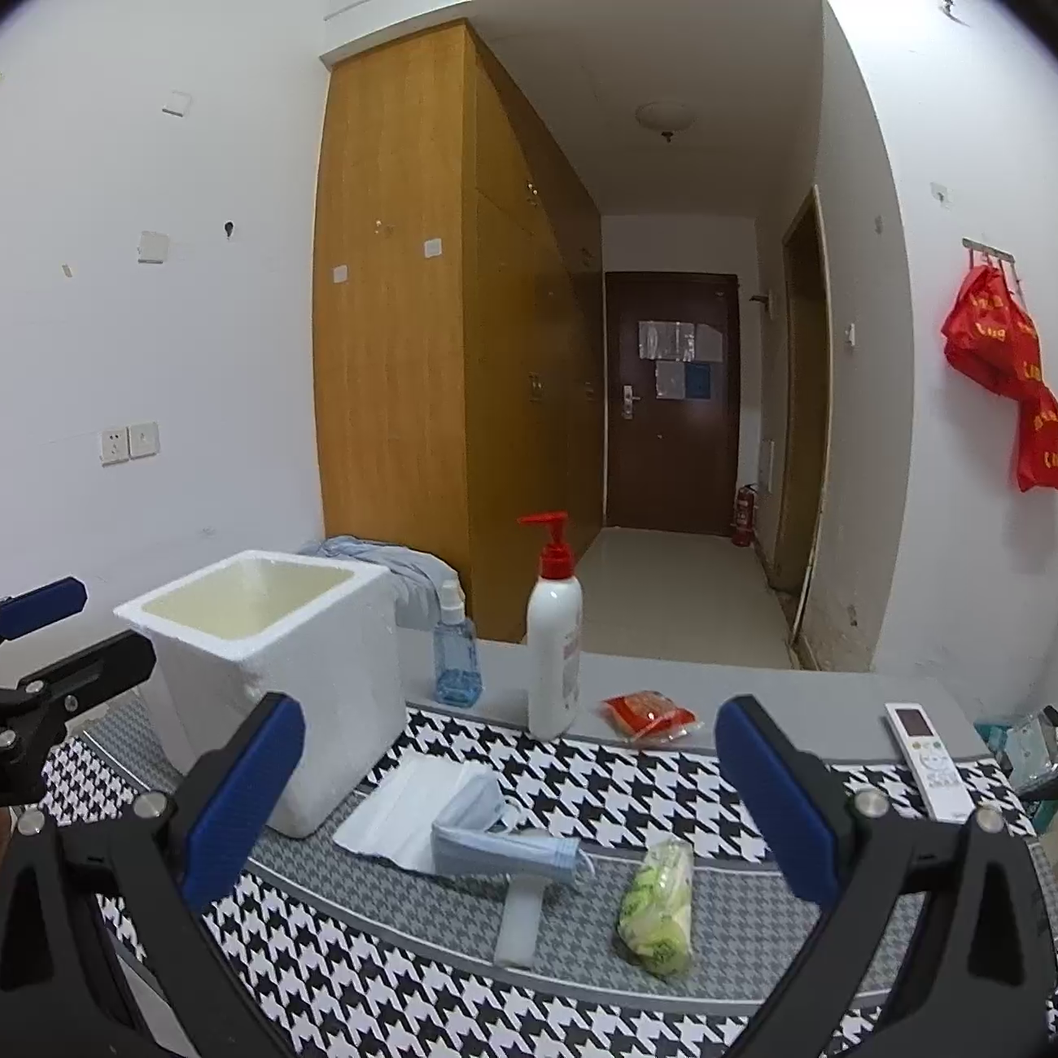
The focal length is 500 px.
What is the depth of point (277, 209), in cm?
123.4
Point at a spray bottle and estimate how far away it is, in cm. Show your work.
Location: (555, 601)
Endpoints: (526, 627), (580, 624)
Size in pixels = sqrt((580 - 526)^2 + (627 - 624)^2) = 54 px
Actual size: about 4.5 cm
Distance from the camera = focal length * actual size / size in pixels = 500 * 4.5 / 54 = 41.7 cm
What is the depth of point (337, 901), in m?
0.254
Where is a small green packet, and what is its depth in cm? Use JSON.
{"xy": [654, 916], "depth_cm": 21.2}
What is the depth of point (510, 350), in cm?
175.9
